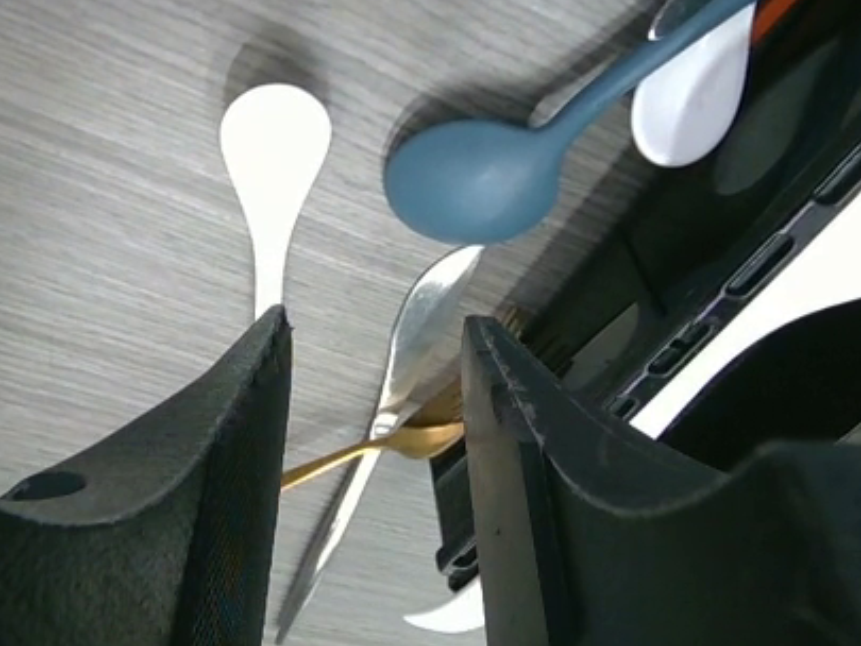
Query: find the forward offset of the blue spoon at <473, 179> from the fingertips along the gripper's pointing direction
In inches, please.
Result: approximately 2.2 in
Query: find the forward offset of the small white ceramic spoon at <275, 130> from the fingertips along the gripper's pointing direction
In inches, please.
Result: approximately 2.3 in
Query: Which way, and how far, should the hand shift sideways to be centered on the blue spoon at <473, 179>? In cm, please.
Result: right 2.1 cm
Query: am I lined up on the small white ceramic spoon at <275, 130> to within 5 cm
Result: yep
